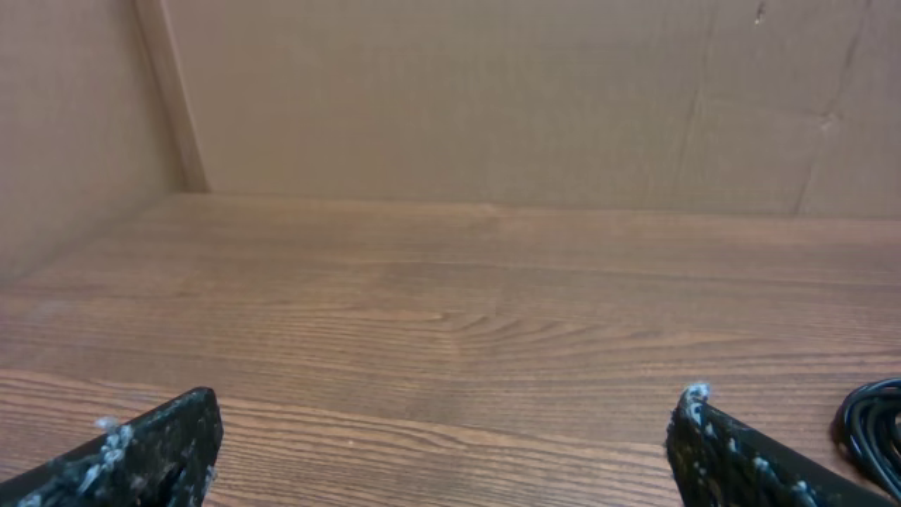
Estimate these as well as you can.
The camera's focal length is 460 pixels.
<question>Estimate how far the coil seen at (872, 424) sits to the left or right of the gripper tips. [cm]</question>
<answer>25.4 cm to the right to line up with the coil seen at (872, 424).</answer>
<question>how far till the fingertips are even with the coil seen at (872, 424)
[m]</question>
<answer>0.131 m from the fingertips.</answer>
